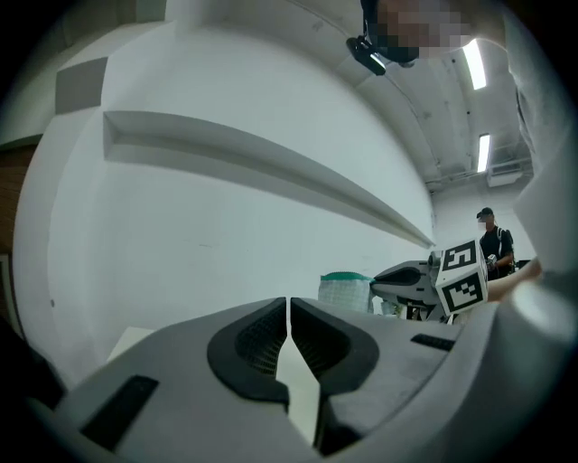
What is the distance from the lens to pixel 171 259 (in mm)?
421

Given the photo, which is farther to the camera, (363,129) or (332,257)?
(363,129)

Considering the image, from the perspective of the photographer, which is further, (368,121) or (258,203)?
(368,121)

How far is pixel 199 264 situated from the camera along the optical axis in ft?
1.54

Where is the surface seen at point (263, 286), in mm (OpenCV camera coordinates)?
(-109, 246, 584)

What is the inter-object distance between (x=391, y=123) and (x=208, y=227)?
8.912 feet

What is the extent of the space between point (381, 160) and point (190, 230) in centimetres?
147.1

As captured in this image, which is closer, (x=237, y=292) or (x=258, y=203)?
(x=237, y=292)

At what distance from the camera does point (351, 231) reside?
0.90 meters

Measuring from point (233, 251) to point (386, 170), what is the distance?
1369 millimetres

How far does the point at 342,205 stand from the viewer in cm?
87.6

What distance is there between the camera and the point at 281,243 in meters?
0.64

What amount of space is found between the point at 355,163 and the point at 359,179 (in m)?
0.11

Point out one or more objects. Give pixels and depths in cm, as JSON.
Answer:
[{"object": "pouch", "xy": [343, 292], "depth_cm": 24.4}]

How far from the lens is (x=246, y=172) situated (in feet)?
1.92

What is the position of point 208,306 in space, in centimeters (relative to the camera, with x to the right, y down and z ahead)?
(-32.0, 30.1, 46.7)

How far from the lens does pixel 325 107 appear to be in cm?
70.2

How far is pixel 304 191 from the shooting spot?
2.408 ft
